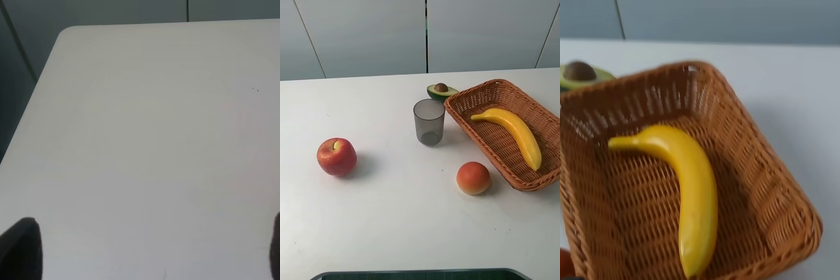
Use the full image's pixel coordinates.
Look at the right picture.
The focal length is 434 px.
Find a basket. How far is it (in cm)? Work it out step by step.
Position in the image: (783, 194)
Edges: (565, 226), (772, 150)
Size in the image = √((772 - 565)² + (226 - 150)²) = 221 px
Real size ≈ 20.2 cm
Distance from the camera = focal length · real size / size in the image = 434 · 20.2 / 221 = 39.7 cm
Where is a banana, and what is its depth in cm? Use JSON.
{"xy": [689, 192], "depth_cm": 41.6}
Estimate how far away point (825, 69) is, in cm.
65.1
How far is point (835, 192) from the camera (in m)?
0.49
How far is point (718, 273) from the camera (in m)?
0.41
